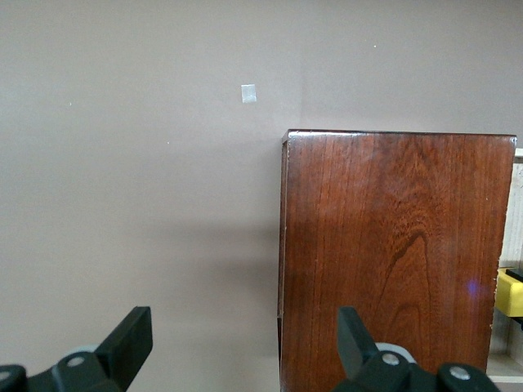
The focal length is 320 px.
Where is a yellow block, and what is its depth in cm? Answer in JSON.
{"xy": [509, 293], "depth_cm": 42.4}
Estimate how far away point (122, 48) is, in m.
0.539
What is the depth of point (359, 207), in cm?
36.3
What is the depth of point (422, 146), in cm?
35.3
